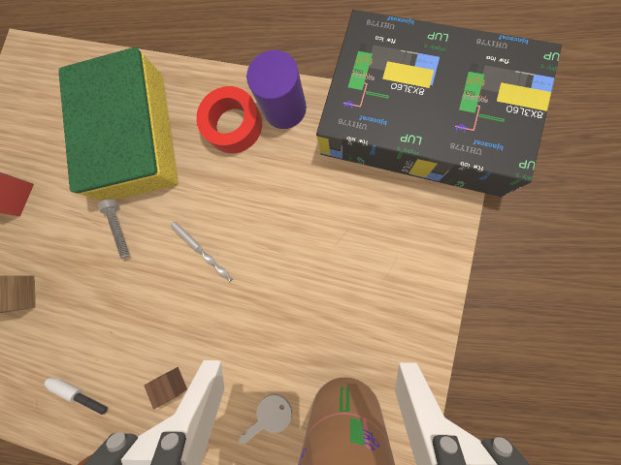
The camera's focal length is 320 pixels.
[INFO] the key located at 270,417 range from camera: 25.4 centimetres
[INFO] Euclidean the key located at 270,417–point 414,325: 13.6 centimetres
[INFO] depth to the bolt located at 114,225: 28.2 centimetres
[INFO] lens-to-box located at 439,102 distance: 22.9 centimetres
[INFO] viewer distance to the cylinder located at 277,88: 23.6 centimetres
